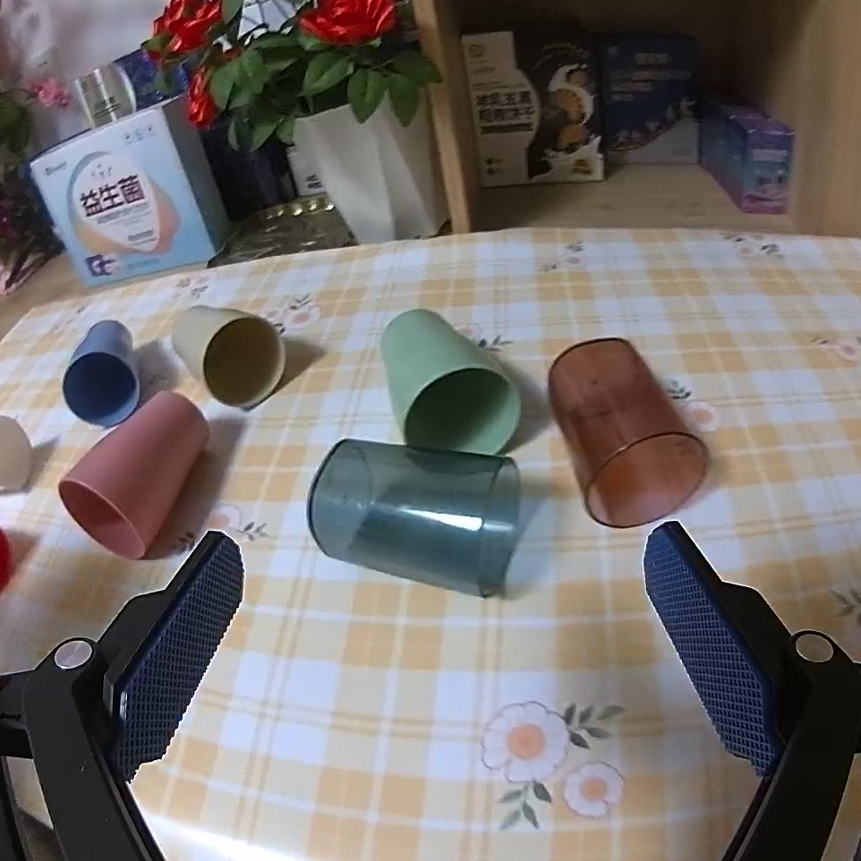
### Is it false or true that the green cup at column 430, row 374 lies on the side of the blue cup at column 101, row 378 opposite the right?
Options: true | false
false

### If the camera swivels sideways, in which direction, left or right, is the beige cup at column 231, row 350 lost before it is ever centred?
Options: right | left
right

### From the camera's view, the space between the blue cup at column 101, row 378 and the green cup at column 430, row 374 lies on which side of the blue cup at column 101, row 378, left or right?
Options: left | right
right

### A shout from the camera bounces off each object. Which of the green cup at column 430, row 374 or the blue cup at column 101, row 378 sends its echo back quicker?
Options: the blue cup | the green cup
the green cup

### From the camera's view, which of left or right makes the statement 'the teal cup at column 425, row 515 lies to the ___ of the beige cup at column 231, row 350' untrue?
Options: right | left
left

